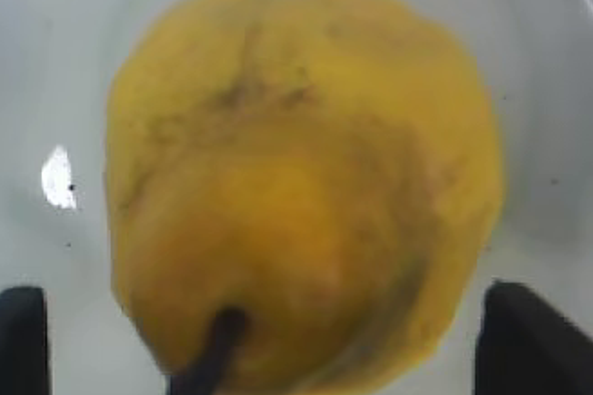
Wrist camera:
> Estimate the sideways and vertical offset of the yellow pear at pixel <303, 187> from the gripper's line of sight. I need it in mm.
5 to the right, 27 up
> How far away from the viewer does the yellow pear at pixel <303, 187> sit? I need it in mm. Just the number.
105
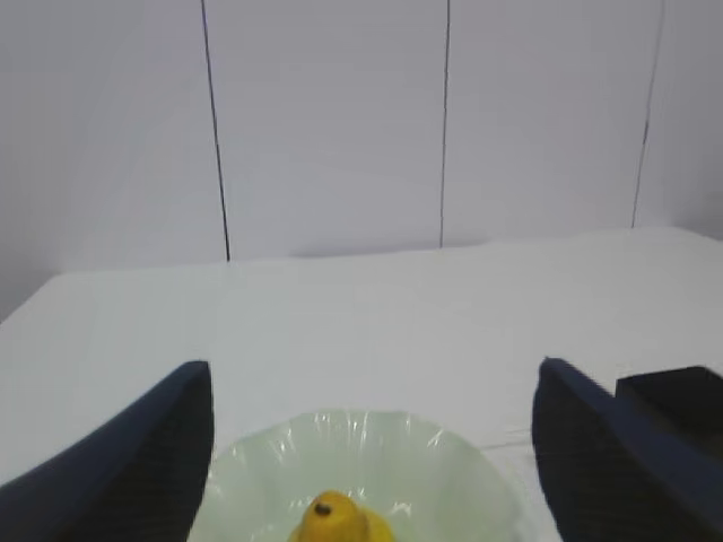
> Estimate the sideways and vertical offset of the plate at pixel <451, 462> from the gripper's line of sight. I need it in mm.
61 to the right, 218 down
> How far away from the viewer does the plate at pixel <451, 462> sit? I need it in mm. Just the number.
409
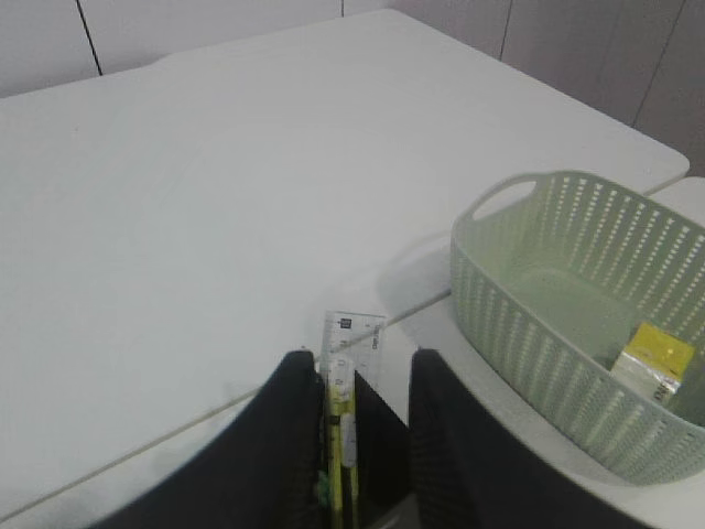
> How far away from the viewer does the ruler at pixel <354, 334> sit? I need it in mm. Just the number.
261
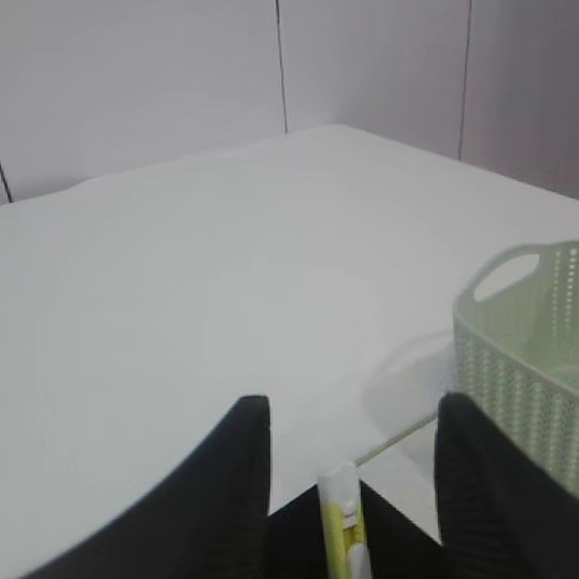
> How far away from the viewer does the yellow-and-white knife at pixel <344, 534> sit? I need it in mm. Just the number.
211
